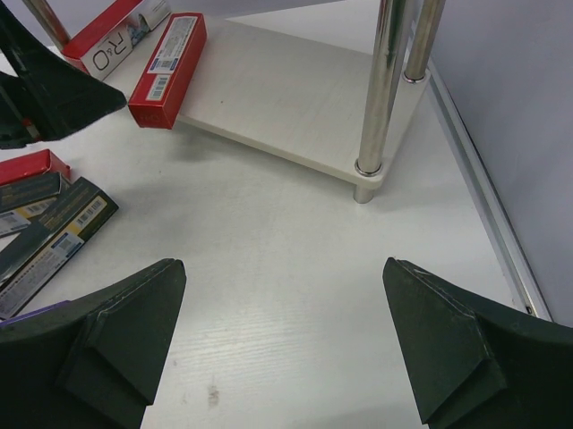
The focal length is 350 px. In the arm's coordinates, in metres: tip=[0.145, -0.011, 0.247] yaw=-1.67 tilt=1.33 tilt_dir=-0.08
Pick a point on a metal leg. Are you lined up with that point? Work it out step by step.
Metal leg: pixel (397, 12)
Where the gripper would land, going straight down: (302, 336)
Offset right in the picture ≈ 0.076 m
Offset up in the picture ≈ 0.172 m
Picture right, in the arm's axes = (cos(yaw), sin(yaw)) = (cos(-1.67), sin(-1.67)) = (-0.099, -0.995)
Picture up, in the arm's axes = (-sin(yaw), cos(yaw)) = (0.995, -0.099)
Move = offset right × picture right + offset up × picture up = 0.076 × (-0.099, -0.995) + 0.172 × (0.995, -0.099) = (0.164, -0.093) m
Goal = tip + move = (0.145, -0.011) + (0.164, -0.093) = (0.309, -0.104) m
Distance to move = √(0.164² + (-0.093)²) = 0.189 m
Lined up (within 0.02 m)? 0.189 ≥ 0.02, so no
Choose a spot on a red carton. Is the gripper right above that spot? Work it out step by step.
Red carton: pixel (156, 100)
Where the gripper would land, going straight down: (302, 336)
Offset right in the picture ≈ -0.164 m
Offset up in the picture ≈ 0.258 m
Picture right, in the arm's axes = (cos(yaw), sin(yaw)) = (cos(-1.67), sin(-1.67)) = (-0.099, -0.995)
Picture up, in the arm's axes = (-sin(yaw), cos(yaw)) = (0.995, -0.099)
Move = offset right × picture right + offset up × picture up = -0.164 × (-0.099, -0.995) + 0.258 × (0.995, -0.099) = (0.273, 0.138) m
Goal = tip + move = (0.145, -0.011) + (0.273, 0.138) = (0.418, 0.127) m
Distance to move = √(0.273² + 0.138²) = 0.306 m
Lined up (within 0.02 m)? 0.306 ≥ 0.02, so no
